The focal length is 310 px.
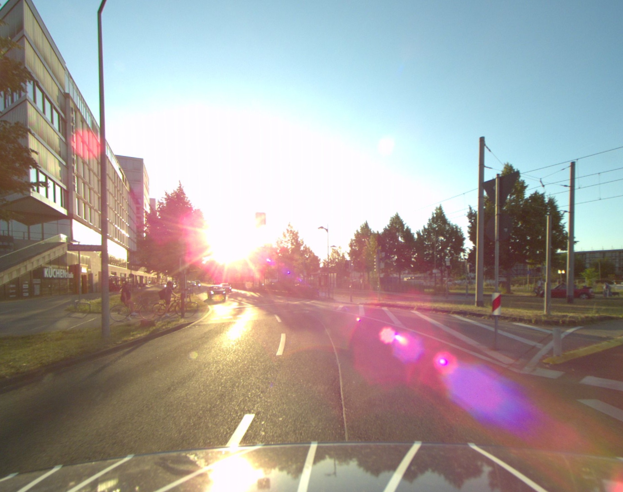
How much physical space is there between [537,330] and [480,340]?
2545mm

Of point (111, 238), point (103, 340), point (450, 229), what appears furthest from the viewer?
point (111, 238)

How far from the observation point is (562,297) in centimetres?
2521

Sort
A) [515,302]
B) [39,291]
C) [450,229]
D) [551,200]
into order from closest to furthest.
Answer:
[515,302]
[39,291]
[551,200]
[450,229]

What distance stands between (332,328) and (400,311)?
6.27 meters

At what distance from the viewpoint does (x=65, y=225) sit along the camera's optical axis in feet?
133

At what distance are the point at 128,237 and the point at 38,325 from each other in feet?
238

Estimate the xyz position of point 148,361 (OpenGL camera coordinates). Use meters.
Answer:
(-3.78, -2.68, -6.84)

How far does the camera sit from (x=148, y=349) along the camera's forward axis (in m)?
8.24

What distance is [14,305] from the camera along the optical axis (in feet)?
73.5

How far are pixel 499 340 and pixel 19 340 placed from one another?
560 inches

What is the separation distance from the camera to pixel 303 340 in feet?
28.7

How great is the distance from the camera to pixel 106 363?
6716 mm

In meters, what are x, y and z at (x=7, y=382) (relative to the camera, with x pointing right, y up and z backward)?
(-5.27, -2.37, -5.09)

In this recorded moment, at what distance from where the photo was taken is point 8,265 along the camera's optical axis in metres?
27.2

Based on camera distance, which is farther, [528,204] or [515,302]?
[528,204]

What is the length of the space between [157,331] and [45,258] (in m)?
30.8

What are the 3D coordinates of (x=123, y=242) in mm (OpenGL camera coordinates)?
(-44007, 384, -73104)

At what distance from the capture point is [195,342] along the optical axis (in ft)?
29.5

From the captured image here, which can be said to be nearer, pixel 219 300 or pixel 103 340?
pixel 103 340

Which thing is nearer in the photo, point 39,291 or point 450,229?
point 39,291

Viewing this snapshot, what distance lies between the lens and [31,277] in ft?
96.5

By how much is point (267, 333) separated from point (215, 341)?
178cm
